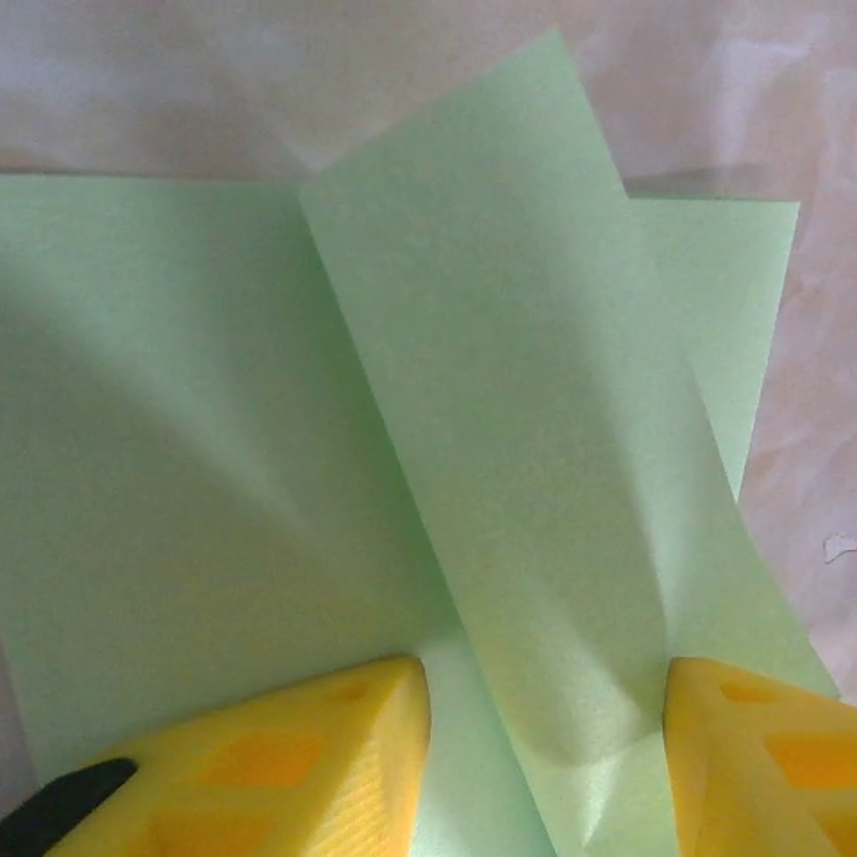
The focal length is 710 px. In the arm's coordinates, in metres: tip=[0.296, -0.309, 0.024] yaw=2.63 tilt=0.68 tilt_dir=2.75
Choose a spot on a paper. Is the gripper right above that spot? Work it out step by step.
Paper: pixel (495, 275)
Where the gripper would land: (542, 690)
Gap right in the picture: about -0.007 m
Gap up in the picture: about 0.055 m
Picture right, in the arm's axes = (cos(yaw), sin(yaw)) = (cos(2.63), sin(2.63)) = (-0.872, 0.490)
Picture up, in the arm's axes = (-sin(yaw), cos(yaw)) = (-0.490, -0.872)
Move = gap right * picture right + gap up * picture up = -0.007 * (-0.872, 0.490) + 0.055 * (-0.490, -0.872) = (-0.021, -0.051) m
Goal = tip + move = (0.296, -0.309) + (-0.021, -0.051) = (0.275, -0.360) m
Length of the move = sqrt((-0.021)^2 + (-0.051)^2) = 0.055 m
Lined up (within 0.02 m)? 0.055 >= 0.02, so no
